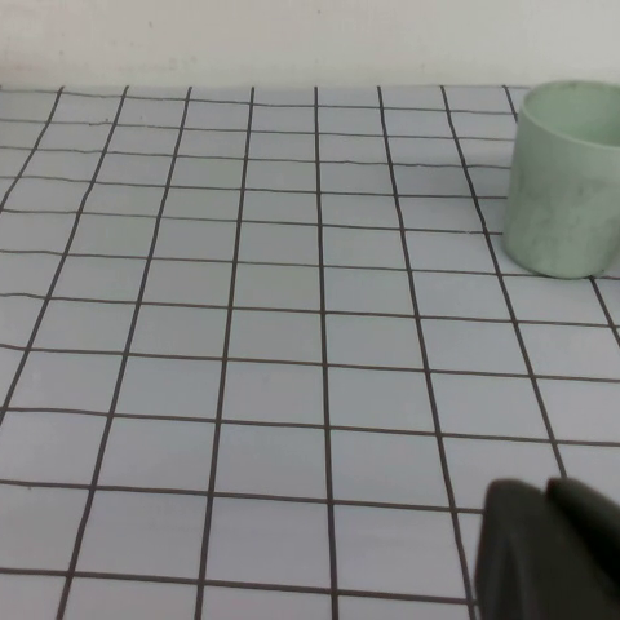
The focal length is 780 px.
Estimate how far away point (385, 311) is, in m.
0.370
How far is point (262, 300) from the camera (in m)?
0.374
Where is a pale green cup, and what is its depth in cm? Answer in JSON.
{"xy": [572, 176], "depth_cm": 35.1}
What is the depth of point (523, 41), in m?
0.526
